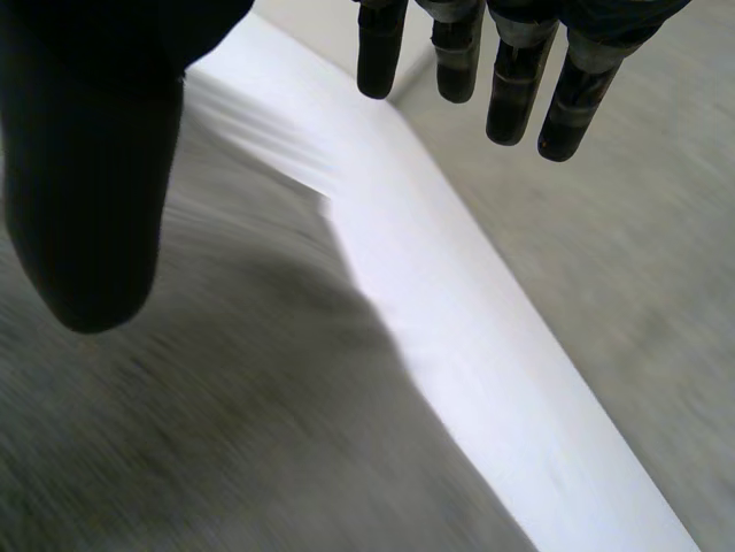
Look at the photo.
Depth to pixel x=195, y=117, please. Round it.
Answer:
13 inches
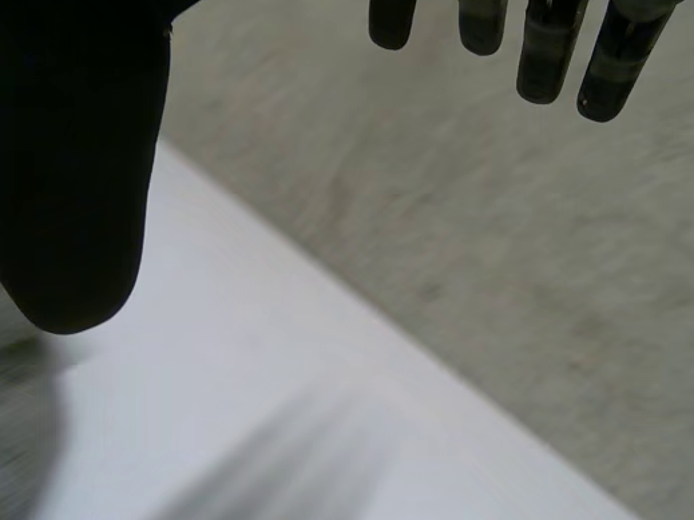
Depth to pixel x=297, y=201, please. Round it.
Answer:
30 inches
